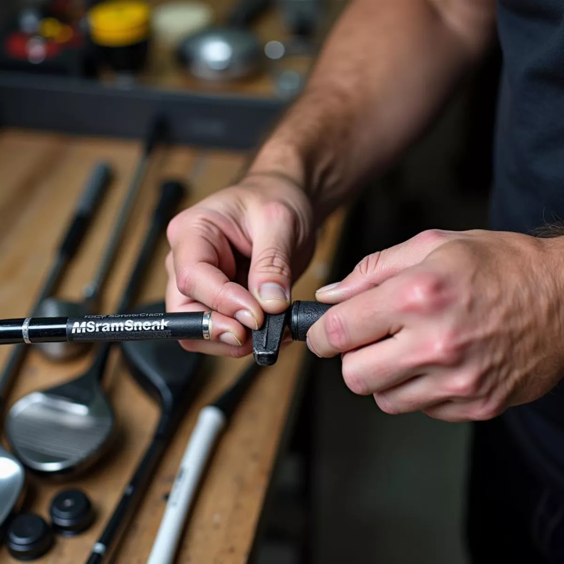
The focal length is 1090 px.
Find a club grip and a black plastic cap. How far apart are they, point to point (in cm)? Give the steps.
Club grip: pixel (85, 209), depth ~ 136.5 cm
Black plastic cap: pixel (71, 513), depth ~ 99.0 cm
Difference in the image plane ~ 30.6 cm
Depth difference = 136.5 - 99.0 = 37.5 cm
Straight-line distance = sqrt(difference in the image plane**2 + depth difference**2) = sqrt(30.6**2 + 37.5**2) = 48.4 cm
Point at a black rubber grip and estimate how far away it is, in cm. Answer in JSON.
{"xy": [135, 327], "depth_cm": 94.2}
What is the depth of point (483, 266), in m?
0.85
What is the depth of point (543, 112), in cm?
102.5
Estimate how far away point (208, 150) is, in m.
1.52
